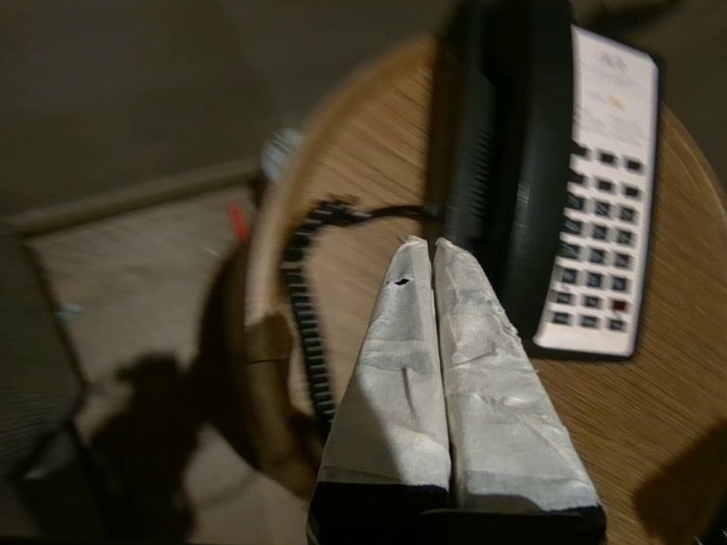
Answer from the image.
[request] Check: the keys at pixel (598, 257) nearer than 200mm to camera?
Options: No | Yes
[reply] No
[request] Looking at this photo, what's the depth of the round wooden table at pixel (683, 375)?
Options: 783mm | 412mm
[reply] 412mm
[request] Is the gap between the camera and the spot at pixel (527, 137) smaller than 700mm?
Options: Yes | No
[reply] Yes
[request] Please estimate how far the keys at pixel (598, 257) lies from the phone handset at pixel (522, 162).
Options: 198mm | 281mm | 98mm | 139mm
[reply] 98mm
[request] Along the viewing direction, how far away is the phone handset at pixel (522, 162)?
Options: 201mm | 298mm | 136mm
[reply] 298mm
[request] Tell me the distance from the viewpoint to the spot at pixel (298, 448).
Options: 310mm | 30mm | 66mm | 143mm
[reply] 310mm
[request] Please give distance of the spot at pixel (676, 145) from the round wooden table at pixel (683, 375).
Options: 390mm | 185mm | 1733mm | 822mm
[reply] 185mm
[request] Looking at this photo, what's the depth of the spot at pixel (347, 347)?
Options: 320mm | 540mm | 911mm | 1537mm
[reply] 320mm
